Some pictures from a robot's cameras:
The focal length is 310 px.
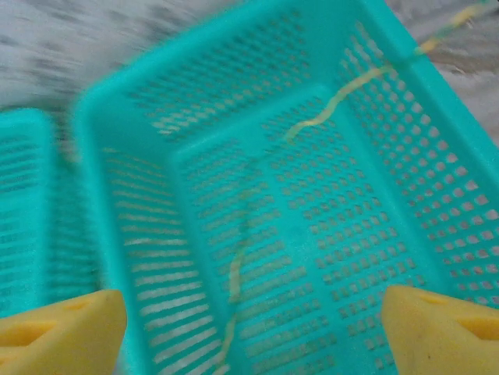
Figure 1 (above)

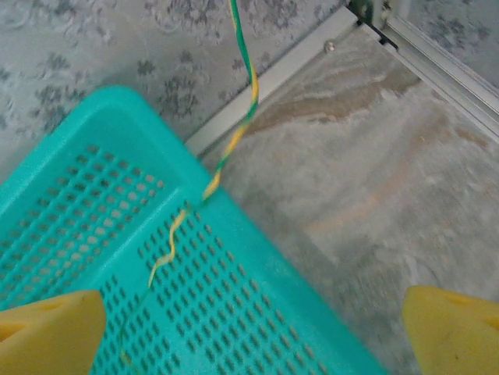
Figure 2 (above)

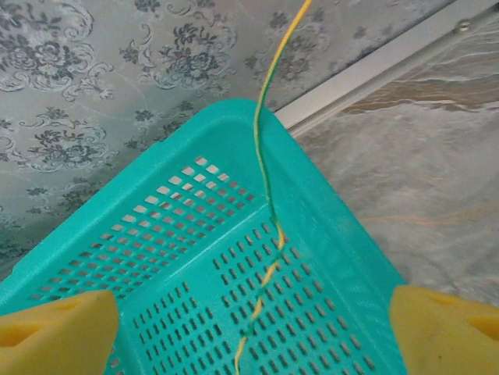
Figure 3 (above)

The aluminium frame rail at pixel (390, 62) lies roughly 24.0 centimeters from the fingertips.
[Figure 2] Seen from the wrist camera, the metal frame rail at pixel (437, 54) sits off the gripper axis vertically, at 6.5 centimeters up.
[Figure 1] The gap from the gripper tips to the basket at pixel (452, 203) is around 18.9 centimeters.
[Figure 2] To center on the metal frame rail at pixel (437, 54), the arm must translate right.
